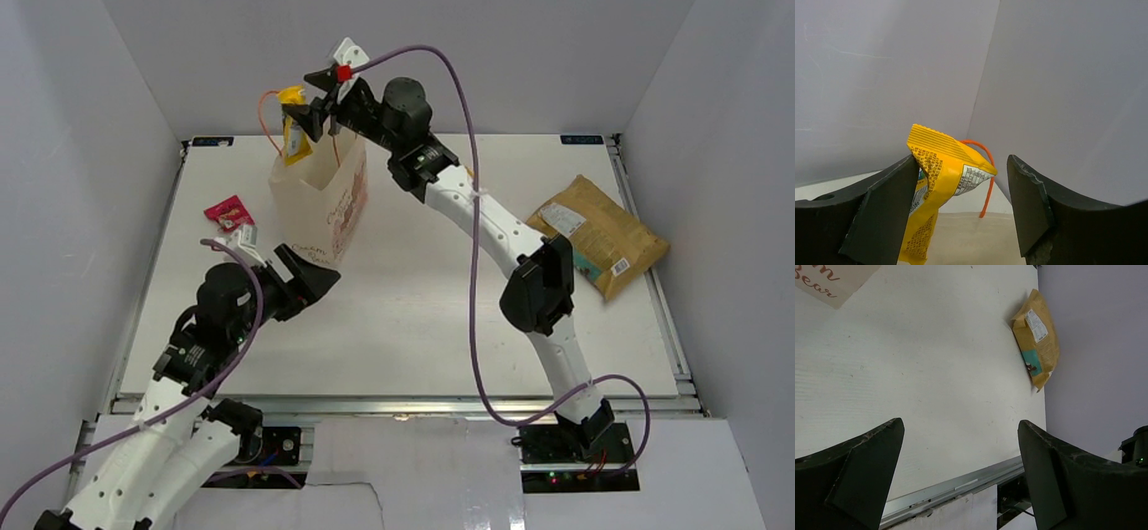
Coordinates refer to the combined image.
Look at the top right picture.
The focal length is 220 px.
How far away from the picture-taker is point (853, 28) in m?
0.43

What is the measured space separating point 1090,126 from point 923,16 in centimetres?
42.4

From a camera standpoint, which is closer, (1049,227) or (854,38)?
(1049,227)

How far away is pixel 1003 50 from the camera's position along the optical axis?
574 mm

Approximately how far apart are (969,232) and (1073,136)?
11.47 inches

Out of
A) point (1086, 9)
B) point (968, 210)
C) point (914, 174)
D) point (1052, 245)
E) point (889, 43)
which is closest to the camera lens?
point (1052, 245)

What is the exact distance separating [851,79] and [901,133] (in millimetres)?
207

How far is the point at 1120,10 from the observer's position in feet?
1.14

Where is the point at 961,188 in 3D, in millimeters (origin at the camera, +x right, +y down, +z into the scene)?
(-7, 36, 146)

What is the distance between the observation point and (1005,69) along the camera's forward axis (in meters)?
0.58

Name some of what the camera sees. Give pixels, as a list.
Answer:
- orange handle [989, 196]

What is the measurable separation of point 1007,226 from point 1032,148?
28.9 centimetres

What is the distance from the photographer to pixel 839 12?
407 mm

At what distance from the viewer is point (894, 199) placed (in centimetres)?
10.3

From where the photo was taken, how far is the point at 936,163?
0.453 feet

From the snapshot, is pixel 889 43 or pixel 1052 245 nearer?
pixel 1052 245

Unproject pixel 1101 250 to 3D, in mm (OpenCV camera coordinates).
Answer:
(29, 26, 48)

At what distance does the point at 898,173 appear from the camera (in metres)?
0.11
